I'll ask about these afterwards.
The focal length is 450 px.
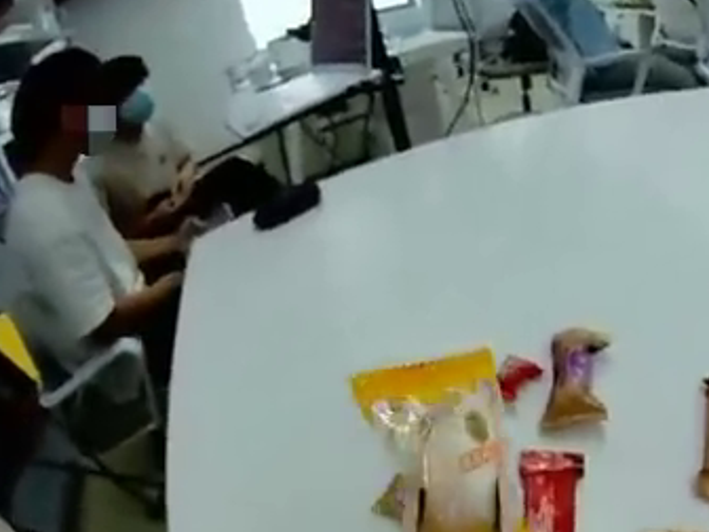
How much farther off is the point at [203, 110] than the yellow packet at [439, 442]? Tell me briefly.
I'd say 407.3 cm.
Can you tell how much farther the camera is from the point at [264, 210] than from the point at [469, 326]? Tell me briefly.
It's 27.6 cm deeper.
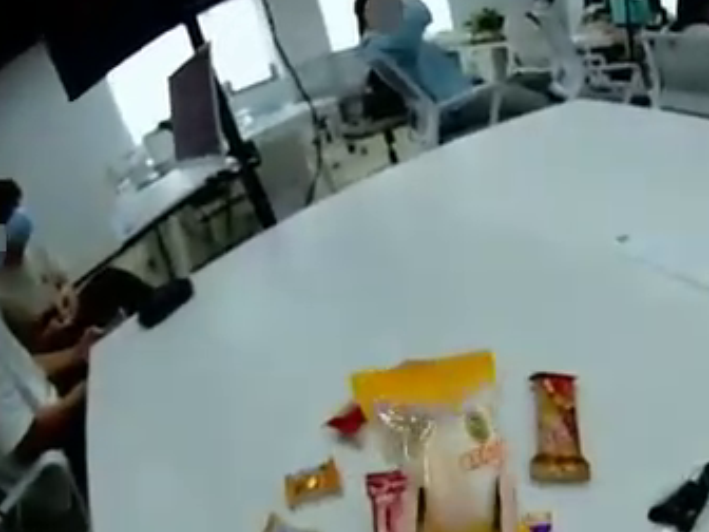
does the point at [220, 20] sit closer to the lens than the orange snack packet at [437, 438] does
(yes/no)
no
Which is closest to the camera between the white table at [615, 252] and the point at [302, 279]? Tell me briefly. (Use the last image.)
The white table at [615, 252], by the look of it.
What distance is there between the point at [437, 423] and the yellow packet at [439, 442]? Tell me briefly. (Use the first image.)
They're about 0.5 cm apart.
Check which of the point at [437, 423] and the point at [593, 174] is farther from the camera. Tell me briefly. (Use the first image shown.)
The point at [593, 174] is further away.
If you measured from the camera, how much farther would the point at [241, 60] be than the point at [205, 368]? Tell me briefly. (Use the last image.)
Roughly 375.9 cm farther from the camera.
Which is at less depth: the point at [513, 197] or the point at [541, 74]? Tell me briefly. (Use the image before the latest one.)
The point at [513, 197] is closer.
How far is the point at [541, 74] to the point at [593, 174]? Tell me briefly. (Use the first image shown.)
Best guess: 201.5 cm.
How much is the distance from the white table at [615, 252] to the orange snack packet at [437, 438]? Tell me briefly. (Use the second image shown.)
Around 37.9 cm.
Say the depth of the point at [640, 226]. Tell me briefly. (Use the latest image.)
Roughly 42.2 cm.
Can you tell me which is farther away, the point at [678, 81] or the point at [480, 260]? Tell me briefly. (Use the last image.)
the point at [678, 81]
